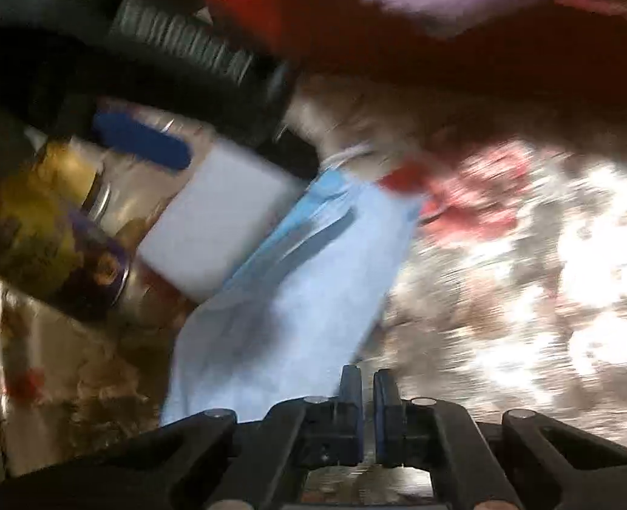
Q: What's the depth to pixel (x=528, y=87)?
(A) 13.5 in
(B) 39.5 in
(C) 7.9 in
(D) 23.1 in
A: (C) 7.9 in
Q: 4.7 in: is pixel (x=608, y=115) farther than that from the camera?
(A) No
(B) Yes
A: (B) Yes
Q: Along the viewing direction, how far away is pixel (x=316, y=200)?
(A) 12.0 in
(B) 5.9 in
(C) 8.4 in
A: (C) 8.4 in
Q: Which has the larger depth value, pixel (x=518, y=421) or pixel (x=201, y=368)?
(A) pixel (x=518, y=421)
(B) pixel (x=201, y=368)
A: (B) pixel (x=201, y=368)
